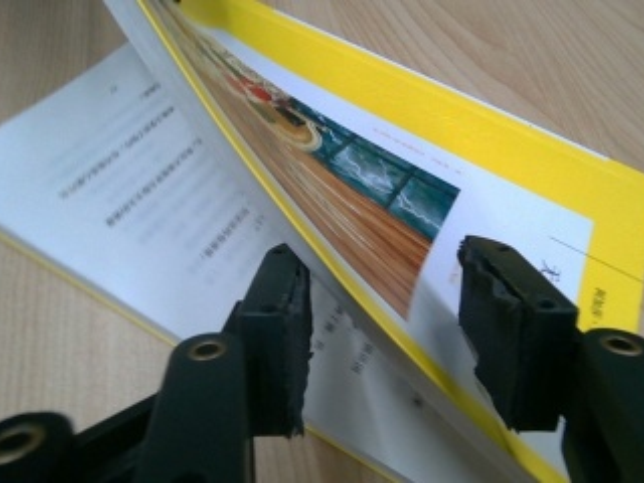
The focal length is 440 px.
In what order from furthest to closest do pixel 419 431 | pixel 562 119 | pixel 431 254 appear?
pixel 562 119, pixel 431 254, pixel 419 431

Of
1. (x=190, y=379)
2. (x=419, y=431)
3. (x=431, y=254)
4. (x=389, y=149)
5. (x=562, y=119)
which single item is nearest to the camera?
(x=190, y=379)

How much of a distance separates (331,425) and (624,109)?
20.5cm

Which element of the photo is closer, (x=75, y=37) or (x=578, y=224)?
(x=578, y=224)

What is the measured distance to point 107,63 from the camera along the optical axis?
0.199m

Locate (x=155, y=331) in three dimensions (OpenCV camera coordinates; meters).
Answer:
(-0.051, 0.028, 0.140)

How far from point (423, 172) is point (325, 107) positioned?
0.171 feet

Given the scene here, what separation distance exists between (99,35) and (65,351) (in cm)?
15.0

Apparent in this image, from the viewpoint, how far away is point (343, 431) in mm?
128

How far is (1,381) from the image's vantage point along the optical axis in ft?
0.430

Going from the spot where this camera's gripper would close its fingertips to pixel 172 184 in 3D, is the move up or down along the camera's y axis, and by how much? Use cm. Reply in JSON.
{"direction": "up", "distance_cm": 2.8}

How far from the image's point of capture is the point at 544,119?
0.198m

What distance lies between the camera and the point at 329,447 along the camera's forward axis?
0.411 ft

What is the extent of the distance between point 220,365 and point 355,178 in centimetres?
11.6

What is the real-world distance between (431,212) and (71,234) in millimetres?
128

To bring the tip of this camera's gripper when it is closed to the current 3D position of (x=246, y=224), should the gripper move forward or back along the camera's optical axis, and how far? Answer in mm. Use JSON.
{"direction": "forward", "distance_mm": 47}

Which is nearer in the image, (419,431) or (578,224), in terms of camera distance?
(419,431)

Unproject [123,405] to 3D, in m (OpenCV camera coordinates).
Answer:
(-0.056, 0.047, 0.129)

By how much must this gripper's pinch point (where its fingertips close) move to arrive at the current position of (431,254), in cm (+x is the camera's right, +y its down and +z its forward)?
(2.2, -0.2, 3.8)

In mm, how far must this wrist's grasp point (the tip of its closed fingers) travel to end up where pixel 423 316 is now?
25

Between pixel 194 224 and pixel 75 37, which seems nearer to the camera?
pixel 194 224

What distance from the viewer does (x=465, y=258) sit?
9.8 cm

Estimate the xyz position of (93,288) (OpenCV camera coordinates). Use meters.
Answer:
(-0.073, 0.015, 0.146)

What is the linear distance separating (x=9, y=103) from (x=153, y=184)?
74mm

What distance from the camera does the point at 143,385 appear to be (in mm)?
132

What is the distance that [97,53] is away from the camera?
0.663ft

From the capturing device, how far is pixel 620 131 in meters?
0.197
